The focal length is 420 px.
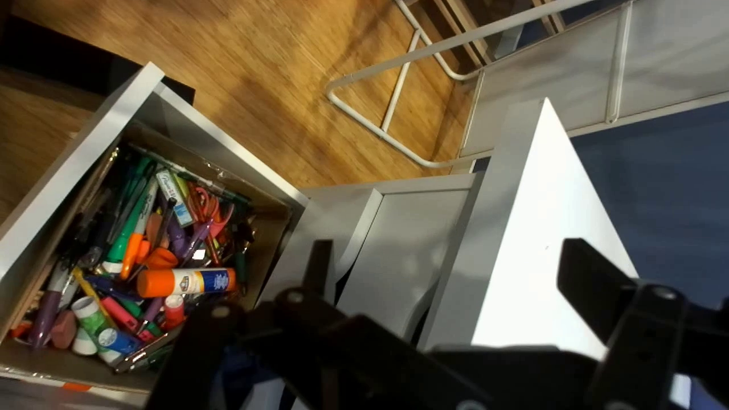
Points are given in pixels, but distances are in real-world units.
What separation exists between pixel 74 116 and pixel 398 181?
643 millimetres

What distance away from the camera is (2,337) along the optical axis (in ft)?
1.093

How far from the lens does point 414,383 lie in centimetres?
7.6

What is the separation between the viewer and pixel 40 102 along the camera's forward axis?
2.295ft

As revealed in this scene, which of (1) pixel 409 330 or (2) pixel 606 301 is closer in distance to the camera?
(2) pixel 606 301

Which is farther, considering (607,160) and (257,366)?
(607,160)

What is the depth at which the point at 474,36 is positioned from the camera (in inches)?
30.43

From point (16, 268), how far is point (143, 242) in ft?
0.381

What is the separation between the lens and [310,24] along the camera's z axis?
3.573 ft

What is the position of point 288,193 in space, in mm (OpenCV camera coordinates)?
(-93, -17, 491)

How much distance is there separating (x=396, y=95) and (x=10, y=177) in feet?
3.073

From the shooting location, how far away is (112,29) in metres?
0.784

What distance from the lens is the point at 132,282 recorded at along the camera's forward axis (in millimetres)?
431

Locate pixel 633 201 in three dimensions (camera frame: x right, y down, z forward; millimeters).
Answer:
(633, -14, 994)

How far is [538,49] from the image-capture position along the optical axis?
1.259 metres

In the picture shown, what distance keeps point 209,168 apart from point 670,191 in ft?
3.211

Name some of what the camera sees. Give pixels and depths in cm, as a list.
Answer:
- closed top drawer (410, 238): 37.0 cm
- glue stick (187, 282): 42.7 cm
